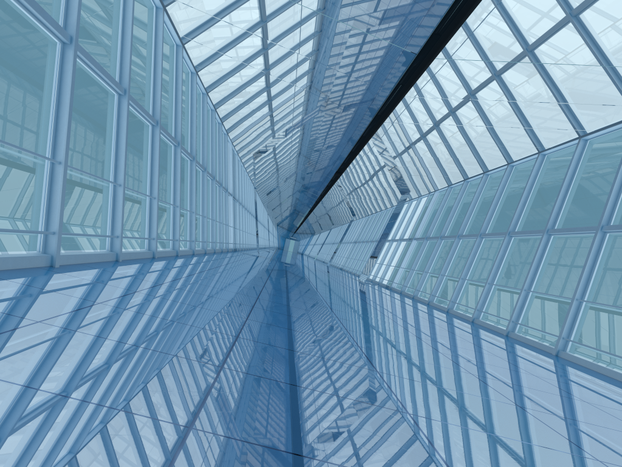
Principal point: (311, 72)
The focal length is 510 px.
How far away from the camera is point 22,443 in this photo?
1.42 meters

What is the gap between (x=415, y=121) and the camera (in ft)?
35.6

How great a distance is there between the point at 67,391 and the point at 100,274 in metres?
3.55

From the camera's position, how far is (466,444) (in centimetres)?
240

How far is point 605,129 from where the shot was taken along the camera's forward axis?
10.8 m

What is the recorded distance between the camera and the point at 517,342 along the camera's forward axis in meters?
9.28

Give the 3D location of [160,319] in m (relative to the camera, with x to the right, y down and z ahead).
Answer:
(-1.05, 1.72, 3.59)

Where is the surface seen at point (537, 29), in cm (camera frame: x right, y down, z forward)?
(273, -52, 618)

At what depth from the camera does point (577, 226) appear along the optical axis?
108ft

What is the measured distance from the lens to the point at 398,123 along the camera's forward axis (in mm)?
10972

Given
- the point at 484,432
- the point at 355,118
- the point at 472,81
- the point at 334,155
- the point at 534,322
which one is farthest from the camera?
the point at 534,322

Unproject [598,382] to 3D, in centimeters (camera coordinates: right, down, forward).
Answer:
(343, 369, 615)

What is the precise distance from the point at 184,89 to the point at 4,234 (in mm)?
13031

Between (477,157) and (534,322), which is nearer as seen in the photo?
(477,157)

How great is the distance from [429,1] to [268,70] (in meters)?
5.65

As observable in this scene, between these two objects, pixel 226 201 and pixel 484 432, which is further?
pixel 226 201

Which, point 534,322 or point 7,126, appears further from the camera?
point 7,126

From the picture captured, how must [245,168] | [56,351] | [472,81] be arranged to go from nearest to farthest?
1. [56,351]
2. [472,81]
3. [245,168]

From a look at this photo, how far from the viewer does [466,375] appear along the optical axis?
434 centimetres

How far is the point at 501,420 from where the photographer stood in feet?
9.97

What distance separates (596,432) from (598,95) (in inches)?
252

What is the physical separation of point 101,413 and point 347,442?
3.14 feet

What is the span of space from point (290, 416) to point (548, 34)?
5.45 meters
